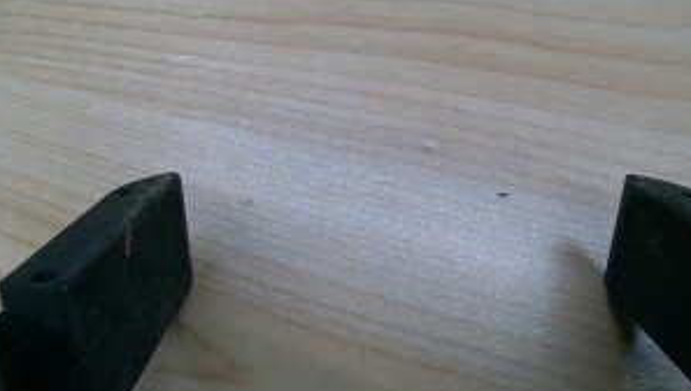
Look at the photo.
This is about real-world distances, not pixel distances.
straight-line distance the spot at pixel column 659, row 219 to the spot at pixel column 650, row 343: 0.032 m
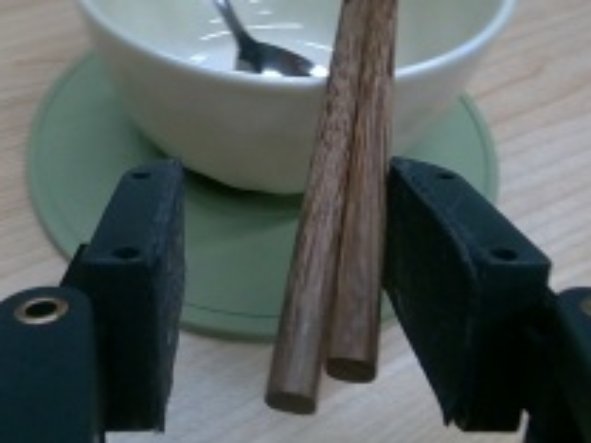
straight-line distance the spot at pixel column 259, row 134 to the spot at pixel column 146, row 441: 0.078 m
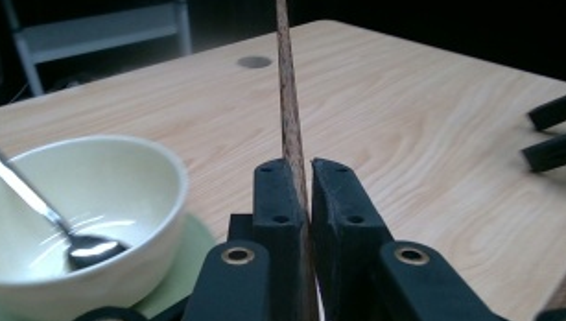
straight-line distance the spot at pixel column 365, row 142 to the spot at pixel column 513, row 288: 0.182 m
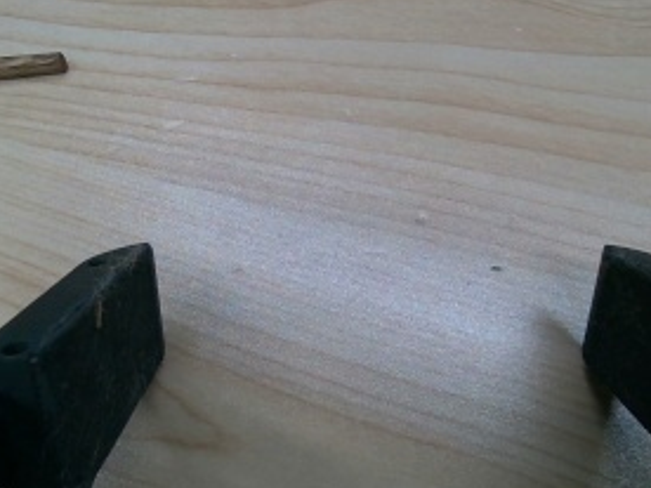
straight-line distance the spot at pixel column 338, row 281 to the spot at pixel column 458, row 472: 0.042 m
